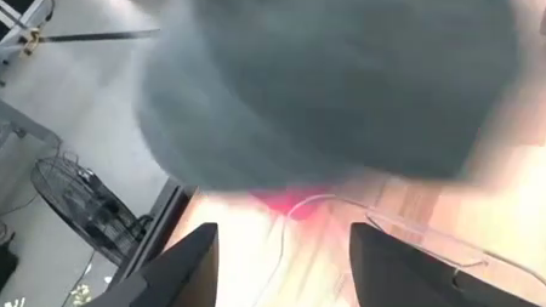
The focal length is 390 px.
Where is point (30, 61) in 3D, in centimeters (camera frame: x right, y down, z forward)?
(-238.8, -91.0, 376.7)

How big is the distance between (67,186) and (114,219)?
0.203 m

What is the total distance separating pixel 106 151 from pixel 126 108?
0.322 meters

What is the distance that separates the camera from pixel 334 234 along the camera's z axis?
1.241ft

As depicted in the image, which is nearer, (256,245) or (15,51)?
(256,245)

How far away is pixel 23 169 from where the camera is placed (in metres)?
2.474

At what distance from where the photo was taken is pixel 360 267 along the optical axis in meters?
0.096

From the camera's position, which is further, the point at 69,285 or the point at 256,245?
the point at 69,285

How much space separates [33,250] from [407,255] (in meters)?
2.342

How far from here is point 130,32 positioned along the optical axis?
10.076 ft

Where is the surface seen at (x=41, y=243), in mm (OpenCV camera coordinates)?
(-1219, 472, 1970)

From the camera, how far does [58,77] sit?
3227 millimetres

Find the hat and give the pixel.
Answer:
(331,62)

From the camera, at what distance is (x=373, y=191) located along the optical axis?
0.385 metres

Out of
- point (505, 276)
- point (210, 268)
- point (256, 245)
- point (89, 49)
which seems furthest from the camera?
point (89, 49)

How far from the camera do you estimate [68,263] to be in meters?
1.783

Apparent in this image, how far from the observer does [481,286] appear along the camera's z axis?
6.9cm

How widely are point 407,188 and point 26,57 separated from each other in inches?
177.99
